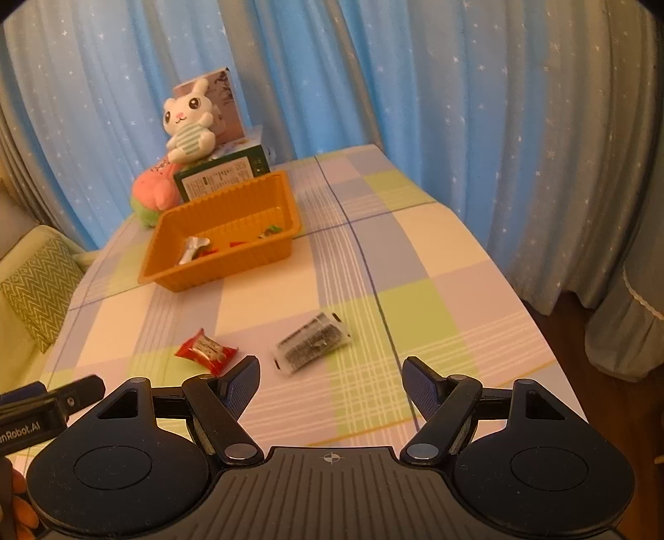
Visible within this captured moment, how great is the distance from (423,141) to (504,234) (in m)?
0.496

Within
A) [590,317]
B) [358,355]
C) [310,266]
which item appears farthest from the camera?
[590,317]

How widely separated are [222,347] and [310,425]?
142 mm

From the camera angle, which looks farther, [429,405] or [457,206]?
[457,206]

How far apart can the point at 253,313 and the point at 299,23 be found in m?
0.810

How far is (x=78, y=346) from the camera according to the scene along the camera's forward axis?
42.3 cm

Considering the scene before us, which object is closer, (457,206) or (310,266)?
(310,266)

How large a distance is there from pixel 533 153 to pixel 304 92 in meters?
0.750

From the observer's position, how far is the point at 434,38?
1.931 ft

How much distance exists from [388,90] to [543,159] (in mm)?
556

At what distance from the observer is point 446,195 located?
92.8cm

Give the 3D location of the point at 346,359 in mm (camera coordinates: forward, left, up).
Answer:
(328, -15, -78)

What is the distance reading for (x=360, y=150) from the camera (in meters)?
0.778

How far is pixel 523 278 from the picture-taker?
114.0 centimetres

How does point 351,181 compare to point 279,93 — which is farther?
point 279,93

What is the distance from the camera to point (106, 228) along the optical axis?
1.181 m

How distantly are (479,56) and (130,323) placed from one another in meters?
1.037

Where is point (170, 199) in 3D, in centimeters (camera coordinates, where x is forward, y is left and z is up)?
(62.4, 37.2, 20.3)

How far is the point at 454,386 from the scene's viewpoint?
0.091 metres

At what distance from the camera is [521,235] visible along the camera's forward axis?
103.5 cm

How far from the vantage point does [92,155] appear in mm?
910

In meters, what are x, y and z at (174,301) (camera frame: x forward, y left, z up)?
(0.461, 0.259, -0.023)

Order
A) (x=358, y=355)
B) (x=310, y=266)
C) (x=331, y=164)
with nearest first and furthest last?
(x=358, y=355), (x=310, y=266), (x=331, y=164)
